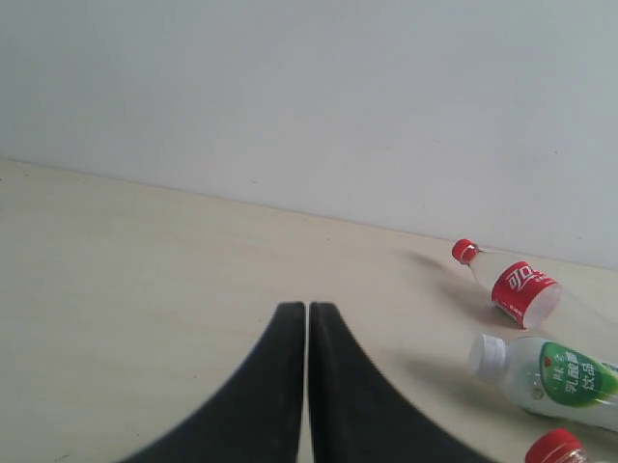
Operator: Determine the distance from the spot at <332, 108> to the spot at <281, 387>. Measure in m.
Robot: 0.580
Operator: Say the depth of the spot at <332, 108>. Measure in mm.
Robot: 633
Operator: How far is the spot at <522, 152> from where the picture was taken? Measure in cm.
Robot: 66.9
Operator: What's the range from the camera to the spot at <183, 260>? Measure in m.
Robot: 0.529
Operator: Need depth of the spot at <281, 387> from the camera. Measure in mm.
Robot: 78
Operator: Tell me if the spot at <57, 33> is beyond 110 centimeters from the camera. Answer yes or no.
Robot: No.
